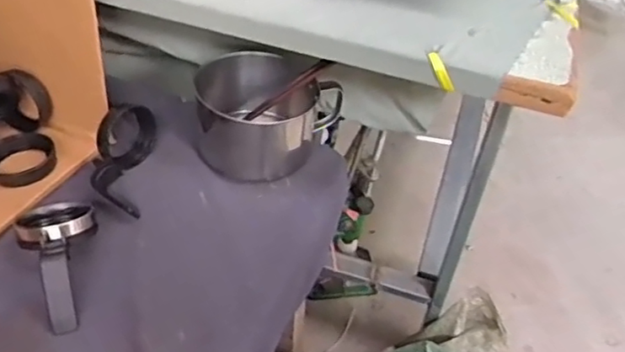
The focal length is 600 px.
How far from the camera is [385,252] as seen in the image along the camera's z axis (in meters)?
1.28

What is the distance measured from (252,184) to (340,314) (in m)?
0.53

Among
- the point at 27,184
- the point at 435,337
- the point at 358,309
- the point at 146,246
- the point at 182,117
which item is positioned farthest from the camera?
the point at 358,309

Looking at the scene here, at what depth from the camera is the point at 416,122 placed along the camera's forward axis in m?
0.75

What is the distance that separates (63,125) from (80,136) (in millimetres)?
27

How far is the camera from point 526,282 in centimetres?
122.8

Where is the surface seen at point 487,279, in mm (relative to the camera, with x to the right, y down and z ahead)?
(366, 216, 1251)

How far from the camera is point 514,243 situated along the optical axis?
4.150 ft

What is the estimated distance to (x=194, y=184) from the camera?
25.49 inches

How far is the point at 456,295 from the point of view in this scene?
127.8cm

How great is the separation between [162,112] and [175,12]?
0.17 metres

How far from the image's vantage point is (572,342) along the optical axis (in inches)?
40.23

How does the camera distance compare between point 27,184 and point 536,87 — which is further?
point 27,184

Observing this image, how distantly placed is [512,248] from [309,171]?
73.8cm

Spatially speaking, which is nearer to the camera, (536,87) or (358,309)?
(536,87)

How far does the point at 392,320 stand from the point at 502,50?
670mm

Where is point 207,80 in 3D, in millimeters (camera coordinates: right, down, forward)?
(-113, -103, 645)

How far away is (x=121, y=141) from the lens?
0.70m

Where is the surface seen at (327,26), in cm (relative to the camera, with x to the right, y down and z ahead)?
(1.5, -15.1, 60.3)

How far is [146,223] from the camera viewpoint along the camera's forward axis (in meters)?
0.59

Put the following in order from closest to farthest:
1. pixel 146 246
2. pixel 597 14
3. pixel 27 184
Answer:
pixel 146 246 → pixel 27 184 → pixel 597 14

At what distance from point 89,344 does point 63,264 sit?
0.239ft

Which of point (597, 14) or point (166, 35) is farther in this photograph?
point (597, 14)
